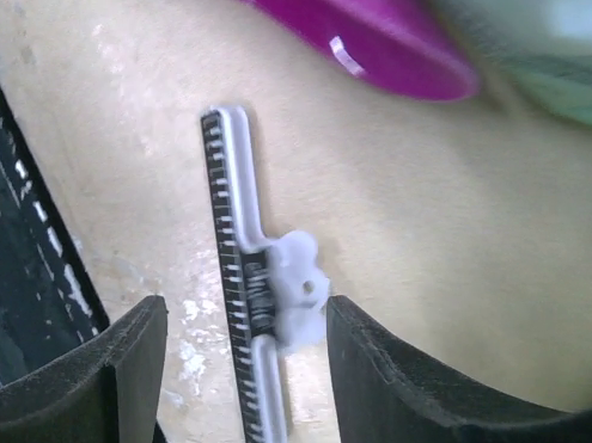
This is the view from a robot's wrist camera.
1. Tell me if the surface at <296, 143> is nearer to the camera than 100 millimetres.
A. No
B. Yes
A
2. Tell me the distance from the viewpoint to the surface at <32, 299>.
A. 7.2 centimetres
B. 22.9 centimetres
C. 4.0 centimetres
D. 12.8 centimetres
B
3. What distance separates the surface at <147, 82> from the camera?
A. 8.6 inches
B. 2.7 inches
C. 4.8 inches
A
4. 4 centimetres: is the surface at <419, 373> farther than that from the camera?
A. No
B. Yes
B
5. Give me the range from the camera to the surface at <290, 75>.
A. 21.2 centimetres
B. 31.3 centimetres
A
